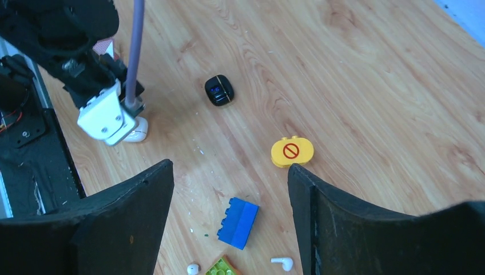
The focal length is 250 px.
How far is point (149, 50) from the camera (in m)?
0.48
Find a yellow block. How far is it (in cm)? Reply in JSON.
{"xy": [291, 150], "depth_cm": 36.9}
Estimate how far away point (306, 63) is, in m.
0.44
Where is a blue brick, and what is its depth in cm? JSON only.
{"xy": [241, 212], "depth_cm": 35.5}
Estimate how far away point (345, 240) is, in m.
0.07
